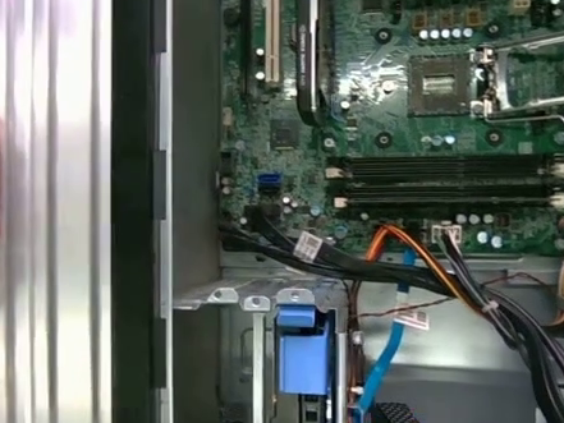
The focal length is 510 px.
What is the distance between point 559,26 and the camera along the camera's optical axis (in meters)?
0.35

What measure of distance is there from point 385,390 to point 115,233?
0.25 meters

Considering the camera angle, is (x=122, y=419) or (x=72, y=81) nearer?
(x=122, y=419)

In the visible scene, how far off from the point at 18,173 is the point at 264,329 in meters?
0.31

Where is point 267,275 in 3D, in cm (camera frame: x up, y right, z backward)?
(-4.8, -1.0, -37.7)

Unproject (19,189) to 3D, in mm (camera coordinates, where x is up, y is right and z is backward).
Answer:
(19, -226, -435)

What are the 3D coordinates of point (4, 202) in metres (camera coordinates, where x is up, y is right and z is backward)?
(0.008, -0.240, -0.437)

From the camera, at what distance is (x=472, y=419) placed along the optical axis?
0.36 metres

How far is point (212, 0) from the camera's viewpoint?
371mm

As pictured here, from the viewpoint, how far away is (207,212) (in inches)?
13.61

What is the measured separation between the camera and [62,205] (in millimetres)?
428

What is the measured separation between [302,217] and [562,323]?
0.18m

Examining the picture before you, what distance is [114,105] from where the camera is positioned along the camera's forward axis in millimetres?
230

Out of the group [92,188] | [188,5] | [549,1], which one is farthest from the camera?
[92,188]

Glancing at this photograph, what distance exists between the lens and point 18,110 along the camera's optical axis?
1.437 feet

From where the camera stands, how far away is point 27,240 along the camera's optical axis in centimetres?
43.3

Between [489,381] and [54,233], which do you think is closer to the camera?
[489,381]

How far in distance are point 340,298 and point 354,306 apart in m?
0.03

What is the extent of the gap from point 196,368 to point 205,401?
1.29 inches

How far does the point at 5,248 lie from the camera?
435mm

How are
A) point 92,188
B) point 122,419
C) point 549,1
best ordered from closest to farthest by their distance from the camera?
point 122,419 < point 549,1 < point 92,188

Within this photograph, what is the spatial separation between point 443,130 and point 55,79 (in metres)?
0.32

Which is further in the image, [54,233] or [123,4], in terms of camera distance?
[54,233]
